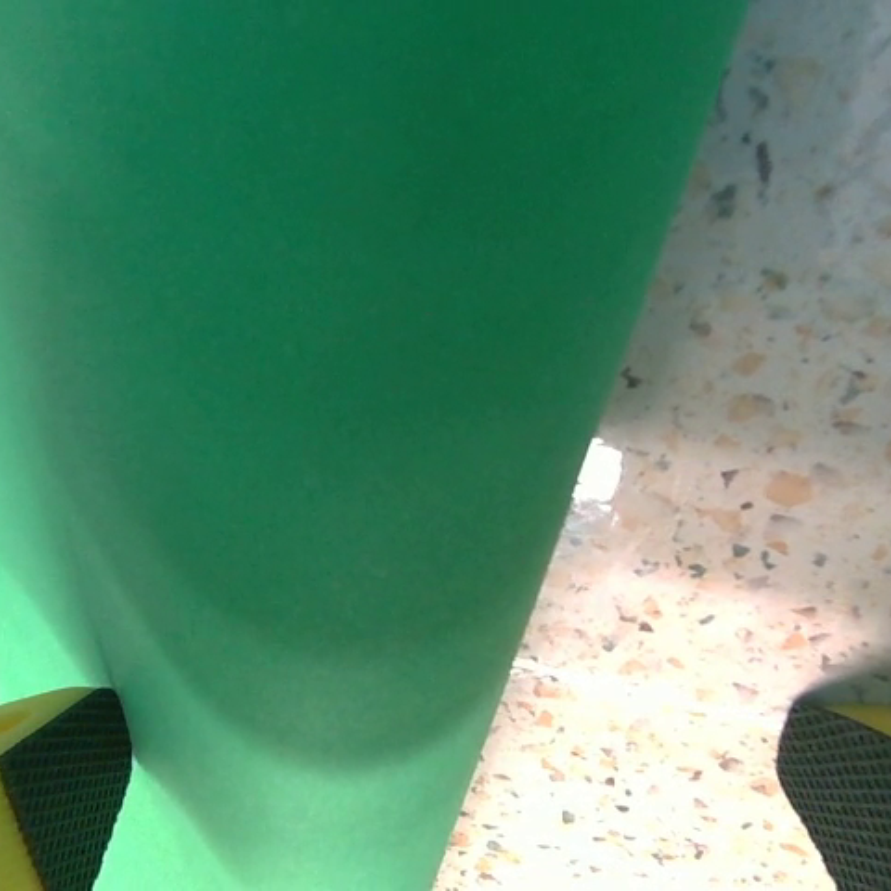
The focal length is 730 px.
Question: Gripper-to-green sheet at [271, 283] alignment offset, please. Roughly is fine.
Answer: Shift it 2 centimetres left and 6 centimetres up.

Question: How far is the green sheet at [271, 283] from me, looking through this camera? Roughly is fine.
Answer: About 6 centimetres from the camera.

